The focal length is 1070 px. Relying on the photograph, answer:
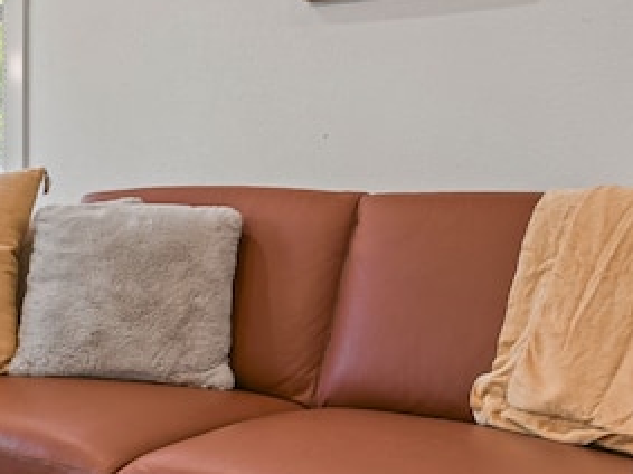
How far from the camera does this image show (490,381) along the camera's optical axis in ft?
6.56

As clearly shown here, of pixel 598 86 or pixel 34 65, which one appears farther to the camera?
pixel 34 65

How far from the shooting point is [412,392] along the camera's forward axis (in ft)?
6.91

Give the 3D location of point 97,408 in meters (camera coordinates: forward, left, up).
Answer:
(2.02, 0.41, -0.32)

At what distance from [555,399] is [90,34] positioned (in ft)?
6.31

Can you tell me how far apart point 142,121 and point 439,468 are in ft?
5.71

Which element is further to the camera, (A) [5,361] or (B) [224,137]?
(B) [224,137]

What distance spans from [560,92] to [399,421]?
854 millimetres

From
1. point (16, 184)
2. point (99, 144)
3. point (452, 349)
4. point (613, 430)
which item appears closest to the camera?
point (613, 430)

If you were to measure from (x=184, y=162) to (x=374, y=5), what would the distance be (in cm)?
72

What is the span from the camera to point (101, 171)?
3156 millimetres

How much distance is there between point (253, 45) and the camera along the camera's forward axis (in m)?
2.85

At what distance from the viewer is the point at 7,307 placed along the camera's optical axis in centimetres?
246

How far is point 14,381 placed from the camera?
2.28m

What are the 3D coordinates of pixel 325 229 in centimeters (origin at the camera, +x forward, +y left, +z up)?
(238, -2, 2)

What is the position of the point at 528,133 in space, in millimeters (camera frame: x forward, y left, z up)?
(2434, -476, 235)

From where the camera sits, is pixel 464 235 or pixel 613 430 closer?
pixel 613 430

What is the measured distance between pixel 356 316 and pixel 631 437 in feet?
2.19

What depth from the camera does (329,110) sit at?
8.94 ft

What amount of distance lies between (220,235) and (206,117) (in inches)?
26.0

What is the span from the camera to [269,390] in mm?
2316

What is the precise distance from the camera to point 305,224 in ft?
7.87

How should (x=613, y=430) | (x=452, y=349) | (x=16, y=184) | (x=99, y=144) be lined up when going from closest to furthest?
(x=613, y=430) → (x=452, y=349) → (x=16, y=184) → (x=99, y=144)
